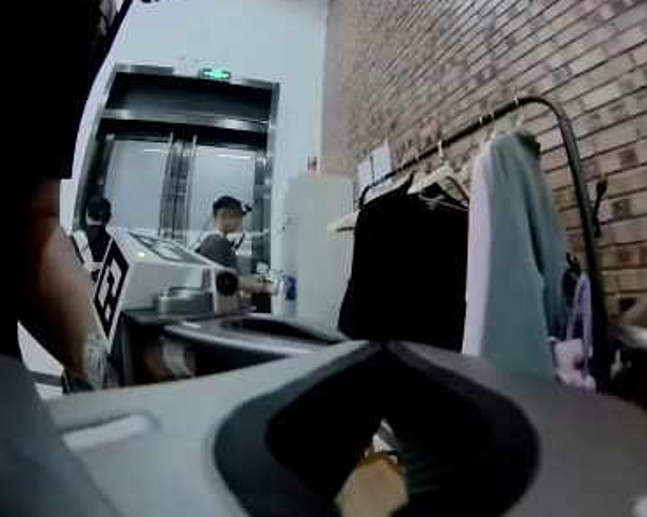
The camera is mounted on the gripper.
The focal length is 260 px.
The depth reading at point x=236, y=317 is 0.21 m.
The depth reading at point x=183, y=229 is 2.71 m.
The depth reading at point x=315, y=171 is 1.94 m.
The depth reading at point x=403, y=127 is 1.27 m.
